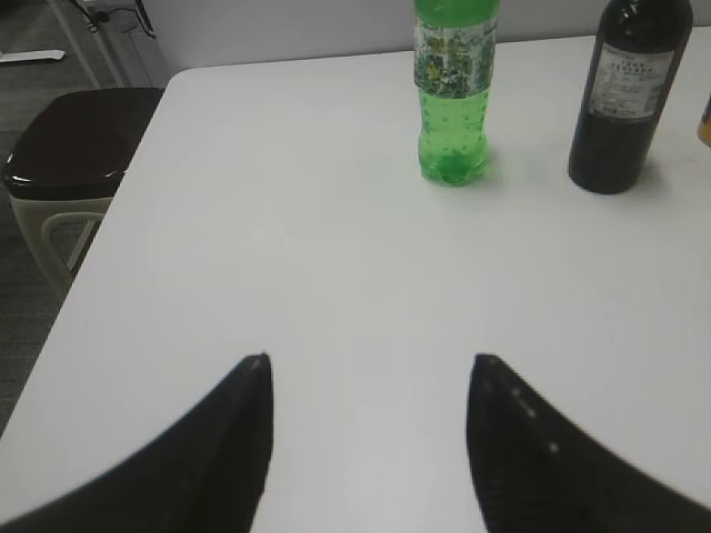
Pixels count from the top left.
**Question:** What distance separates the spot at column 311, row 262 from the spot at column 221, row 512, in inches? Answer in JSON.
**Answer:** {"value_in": 12.9}

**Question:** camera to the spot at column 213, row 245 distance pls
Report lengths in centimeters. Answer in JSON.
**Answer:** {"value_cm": 42.7}

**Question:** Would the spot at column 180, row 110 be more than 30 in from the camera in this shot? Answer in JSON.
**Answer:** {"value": false}

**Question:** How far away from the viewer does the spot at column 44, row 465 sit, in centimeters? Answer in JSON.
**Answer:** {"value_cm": 32.0}

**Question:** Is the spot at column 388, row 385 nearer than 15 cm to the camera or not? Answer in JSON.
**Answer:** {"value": false}

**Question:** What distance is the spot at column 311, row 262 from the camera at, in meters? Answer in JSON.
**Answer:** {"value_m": 0.407}

